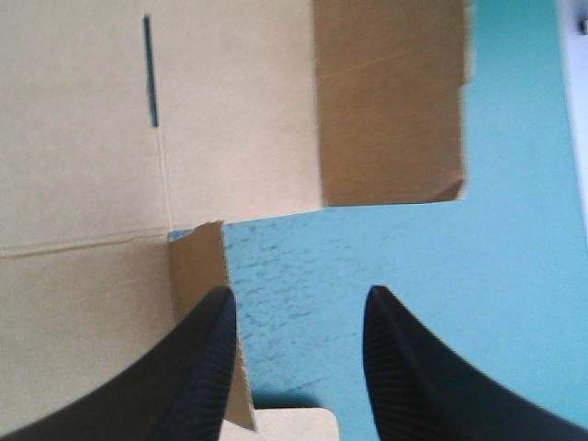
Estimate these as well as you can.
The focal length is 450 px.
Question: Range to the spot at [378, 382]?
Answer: It's about 10.4 cm away.

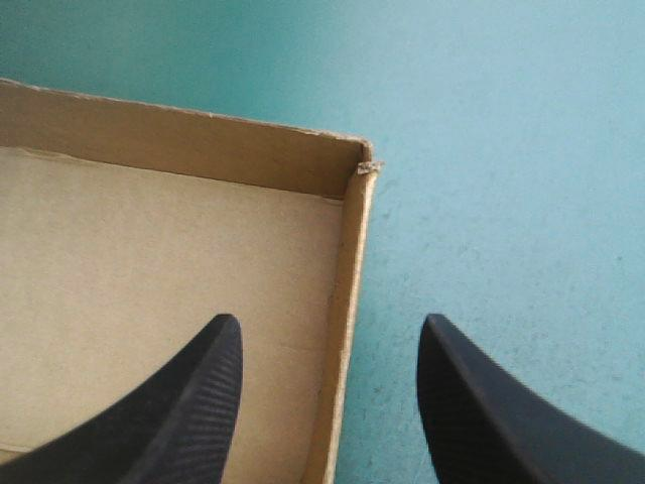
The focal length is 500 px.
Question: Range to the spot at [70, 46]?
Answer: It's about 32.7 cm away.

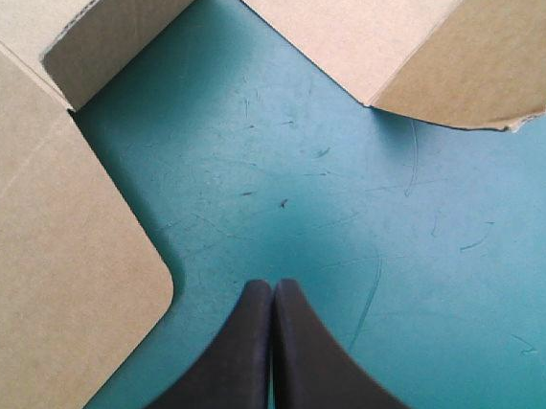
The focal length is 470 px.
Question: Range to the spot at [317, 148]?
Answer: It's about 23.9 cm away.

